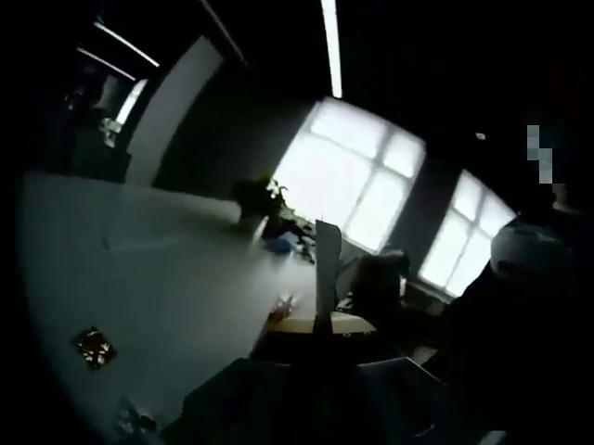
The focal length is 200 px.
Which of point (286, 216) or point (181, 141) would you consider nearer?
point (286, 216)

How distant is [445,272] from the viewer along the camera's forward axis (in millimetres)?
2339

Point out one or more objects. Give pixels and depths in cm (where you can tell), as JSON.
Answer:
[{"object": "potted plant", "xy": [260, 197], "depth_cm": 108.6}, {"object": "packet", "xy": [94, 346]}, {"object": "card", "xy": [327, 265]}]

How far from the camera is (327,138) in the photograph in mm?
2416

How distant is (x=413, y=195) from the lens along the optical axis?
2.343m

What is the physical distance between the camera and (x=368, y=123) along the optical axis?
2.347 meters

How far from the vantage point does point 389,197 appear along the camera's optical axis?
238.0 cm

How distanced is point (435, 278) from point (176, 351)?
2921mm

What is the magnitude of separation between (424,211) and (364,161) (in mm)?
1040

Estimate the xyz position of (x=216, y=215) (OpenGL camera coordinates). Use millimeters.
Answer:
(-608, 80, -1099)

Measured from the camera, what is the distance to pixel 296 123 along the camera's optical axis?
2.408 meters

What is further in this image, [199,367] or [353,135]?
[353,135]

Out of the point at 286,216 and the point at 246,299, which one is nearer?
the point at 246,299

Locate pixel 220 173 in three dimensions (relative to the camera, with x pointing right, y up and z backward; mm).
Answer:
(-1343, 770, -2465)

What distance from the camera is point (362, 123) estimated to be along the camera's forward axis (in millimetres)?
2356

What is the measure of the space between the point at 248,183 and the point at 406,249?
2.112 metres

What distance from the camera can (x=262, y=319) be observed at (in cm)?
44.7

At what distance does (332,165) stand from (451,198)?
1.742 m
